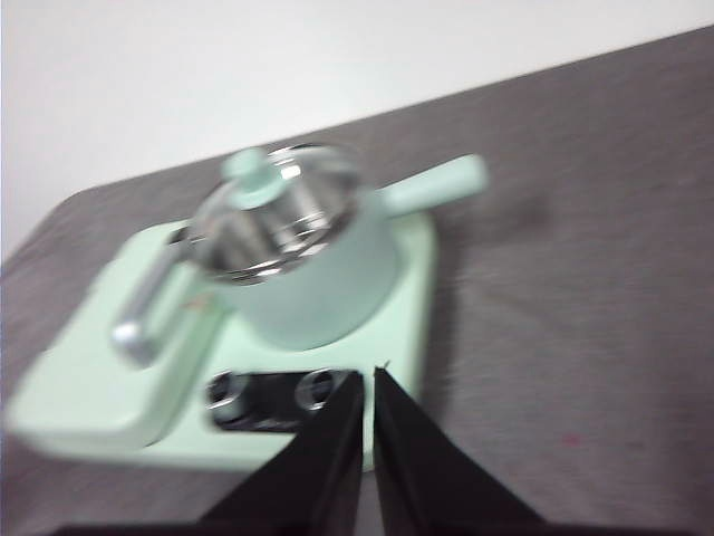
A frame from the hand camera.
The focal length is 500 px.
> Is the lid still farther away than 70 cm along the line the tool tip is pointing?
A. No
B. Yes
A
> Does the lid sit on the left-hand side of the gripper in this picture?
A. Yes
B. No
A
